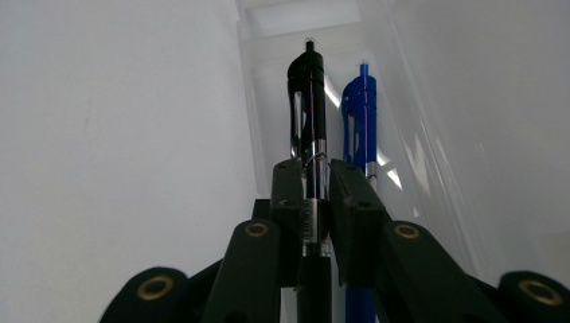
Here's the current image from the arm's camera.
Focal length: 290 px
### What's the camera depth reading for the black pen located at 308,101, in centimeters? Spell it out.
ten centimetres

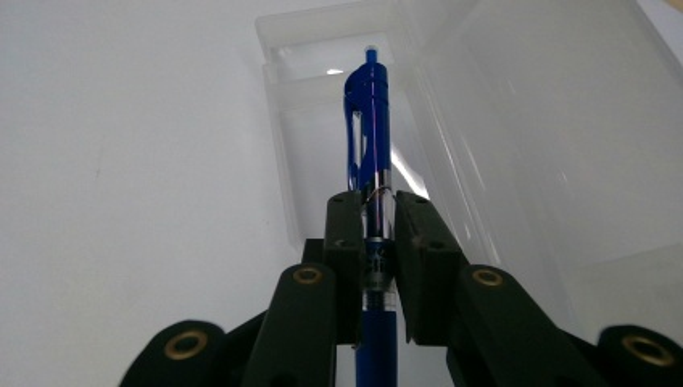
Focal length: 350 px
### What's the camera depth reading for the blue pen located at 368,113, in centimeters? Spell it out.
eleven centimetres

